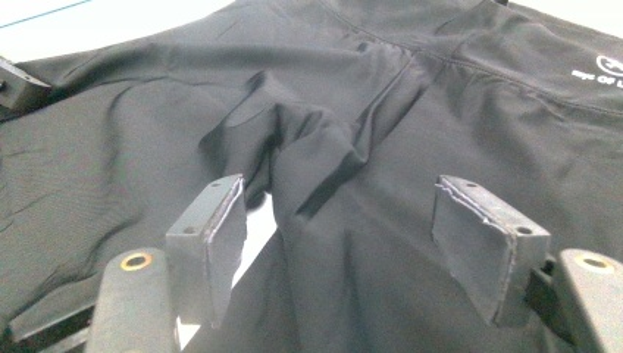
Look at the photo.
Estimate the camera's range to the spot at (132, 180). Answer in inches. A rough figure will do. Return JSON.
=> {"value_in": 7}
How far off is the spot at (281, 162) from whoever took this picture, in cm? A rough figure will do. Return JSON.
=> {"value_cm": 17}
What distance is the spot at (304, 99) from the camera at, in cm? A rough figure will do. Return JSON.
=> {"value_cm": 21}
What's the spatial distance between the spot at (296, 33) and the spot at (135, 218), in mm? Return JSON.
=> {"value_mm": 192}
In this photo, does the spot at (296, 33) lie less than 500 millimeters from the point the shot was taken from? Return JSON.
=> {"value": true}
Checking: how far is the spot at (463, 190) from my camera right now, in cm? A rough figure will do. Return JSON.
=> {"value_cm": 9}
